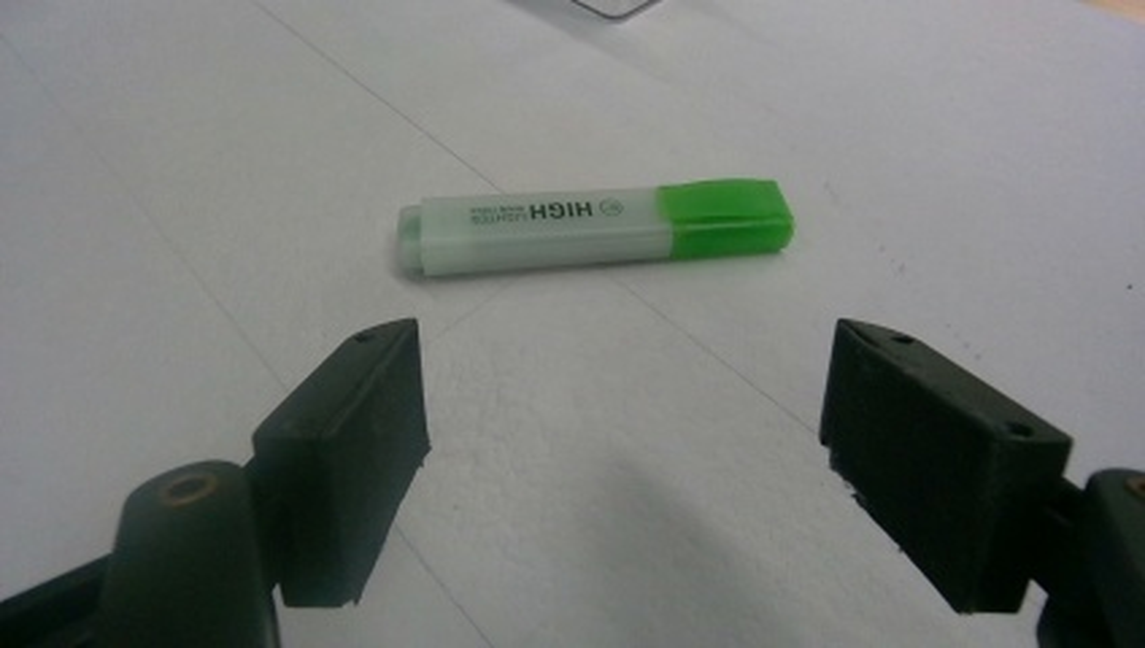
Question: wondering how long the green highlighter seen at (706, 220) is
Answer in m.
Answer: about 0.119 meters

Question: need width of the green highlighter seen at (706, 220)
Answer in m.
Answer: about 0.022 meters

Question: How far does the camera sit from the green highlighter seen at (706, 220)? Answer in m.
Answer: about 0.180 meters

